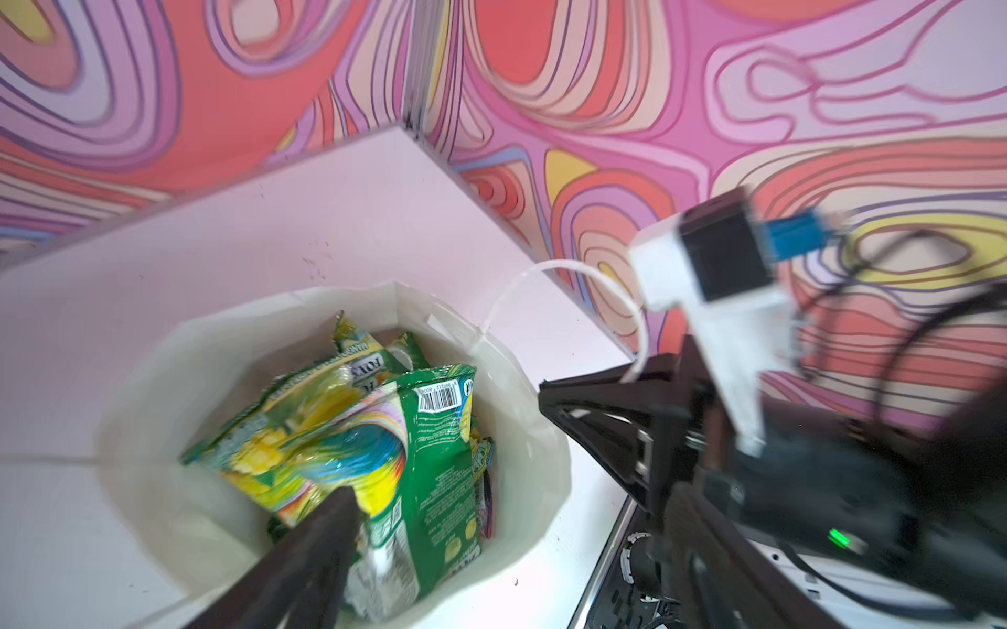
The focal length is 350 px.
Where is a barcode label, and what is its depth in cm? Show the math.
Location: (438, 396)
Opposite edges: (418, 401), (459, 392)
Size in pixels = √((459 - 418)² + (401 - 392)²) = 42 px
True size ≈ 3.1 cm
Depth = focal length × true size / size in pixels = 350 × 3.1 / 42 = 25.8 cm
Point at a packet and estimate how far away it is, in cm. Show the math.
Location: (417, 542)
Opposite edges: (372, 392), (448, 576)
Size in pixels = √((448 - 372)² + (576 - 392)²) = 199 px
True size ≈ 12.8 cm
Depth = focal length × true size / size in pixels = 350 × 12.8 / 199 = 22.5 cm
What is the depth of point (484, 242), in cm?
63.8
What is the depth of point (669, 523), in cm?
9.5
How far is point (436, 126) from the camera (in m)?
0.73
